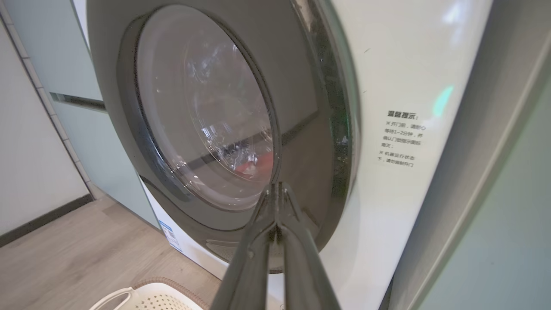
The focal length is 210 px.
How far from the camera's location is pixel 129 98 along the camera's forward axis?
37.6 centimetres

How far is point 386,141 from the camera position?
0.611ft

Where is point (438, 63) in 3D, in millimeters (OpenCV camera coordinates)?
(117, -66, 144)

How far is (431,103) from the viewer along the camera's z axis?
0.513 ft

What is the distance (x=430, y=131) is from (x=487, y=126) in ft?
0.128

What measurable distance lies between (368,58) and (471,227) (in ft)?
0.591

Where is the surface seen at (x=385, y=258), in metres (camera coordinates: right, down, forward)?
(0.130, 0.119, 0.242)

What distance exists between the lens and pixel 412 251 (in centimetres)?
23.8

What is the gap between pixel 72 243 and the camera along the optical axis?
766 mm

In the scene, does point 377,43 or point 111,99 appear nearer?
point 377,43

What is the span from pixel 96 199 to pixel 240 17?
124.9 centimetres

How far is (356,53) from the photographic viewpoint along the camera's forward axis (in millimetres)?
169

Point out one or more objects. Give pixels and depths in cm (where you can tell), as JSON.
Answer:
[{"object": "door", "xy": [305, 129], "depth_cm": 17.1}, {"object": "clothes", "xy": [255, 165]}]

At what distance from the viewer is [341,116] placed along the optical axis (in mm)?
151

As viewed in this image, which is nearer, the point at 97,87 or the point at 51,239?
the point at 97,87

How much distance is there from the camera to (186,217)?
42.0 centimetres

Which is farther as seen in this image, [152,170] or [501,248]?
[152,170]

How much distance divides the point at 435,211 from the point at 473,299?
0.116 m
